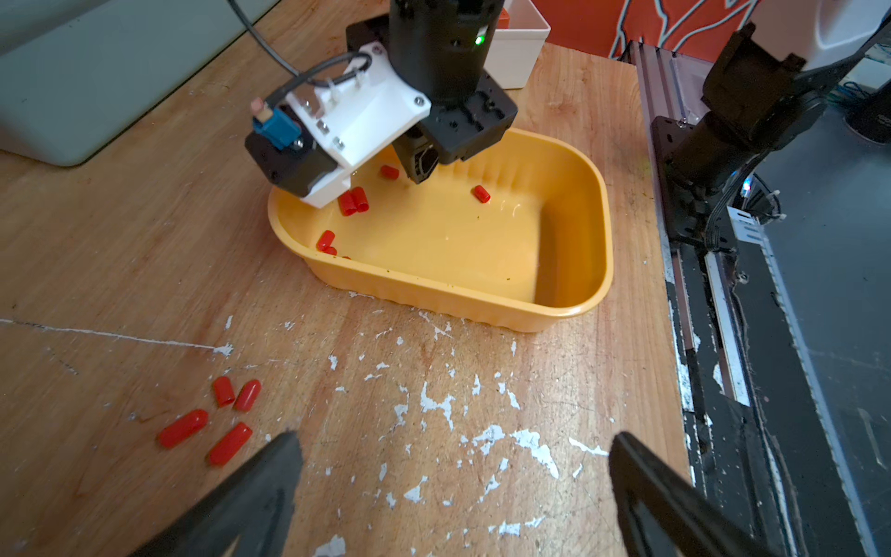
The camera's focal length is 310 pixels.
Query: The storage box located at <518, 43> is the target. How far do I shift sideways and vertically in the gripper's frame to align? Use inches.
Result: right: 3.2 inches, then up: 5.7 inches
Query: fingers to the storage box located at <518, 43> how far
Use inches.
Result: 16.7 inches
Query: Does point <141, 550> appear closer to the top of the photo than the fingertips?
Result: no
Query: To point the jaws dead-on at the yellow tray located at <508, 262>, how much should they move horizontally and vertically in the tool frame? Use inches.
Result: right: 2.1 inches, then down: 1.4 inches
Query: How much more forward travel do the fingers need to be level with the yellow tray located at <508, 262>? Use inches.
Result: 7.8 inches
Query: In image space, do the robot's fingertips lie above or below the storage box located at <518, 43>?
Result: below
